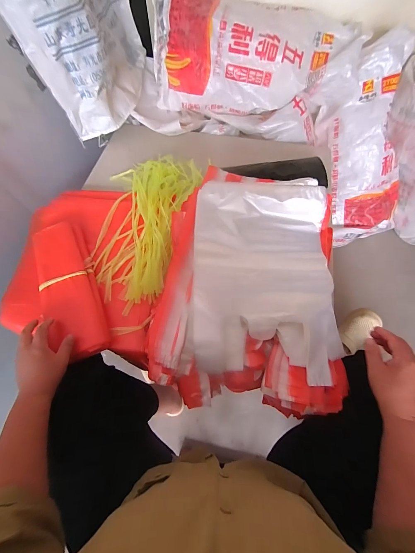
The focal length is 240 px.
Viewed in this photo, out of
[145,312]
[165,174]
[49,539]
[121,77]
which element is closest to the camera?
[49,539]

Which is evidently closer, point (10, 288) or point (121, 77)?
point (10, 288)

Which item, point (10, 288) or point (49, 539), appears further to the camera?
point (10, 288)

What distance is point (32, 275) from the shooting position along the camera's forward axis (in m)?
0.65

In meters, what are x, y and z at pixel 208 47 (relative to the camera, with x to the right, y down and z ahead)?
(0.002, -0.736, 0.763)

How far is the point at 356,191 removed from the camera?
3.143 feet

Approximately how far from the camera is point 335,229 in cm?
105.0

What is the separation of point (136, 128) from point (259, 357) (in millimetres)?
964

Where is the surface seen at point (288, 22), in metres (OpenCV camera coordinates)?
(0.272, -0.857, 0.800)

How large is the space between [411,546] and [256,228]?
0.53 m

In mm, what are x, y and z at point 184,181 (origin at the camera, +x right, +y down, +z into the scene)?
(-72, -299, 747)

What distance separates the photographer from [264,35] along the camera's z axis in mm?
732

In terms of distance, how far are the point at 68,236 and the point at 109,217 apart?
0.12 metres

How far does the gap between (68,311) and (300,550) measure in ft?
1.82

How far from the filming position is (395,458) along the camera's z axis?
359 mm

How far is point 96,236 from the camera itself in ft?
2.25

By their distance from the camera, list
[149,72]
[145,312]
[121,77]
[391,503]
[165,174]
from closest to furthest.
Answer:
[391,503] → [145,312] → [165,174] → [121,77] → [149,72]

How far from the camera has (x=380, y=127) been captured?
84.2 cm

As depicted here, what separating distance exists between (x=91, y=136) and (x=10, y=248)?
0.47 metres

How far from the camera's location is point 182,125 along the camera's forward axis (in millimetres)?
798

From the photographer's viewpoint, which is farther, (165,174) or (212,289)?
(165,174)

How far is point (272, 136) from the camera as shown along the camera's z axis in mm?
916

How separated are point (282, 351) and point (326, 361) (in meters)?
0.08
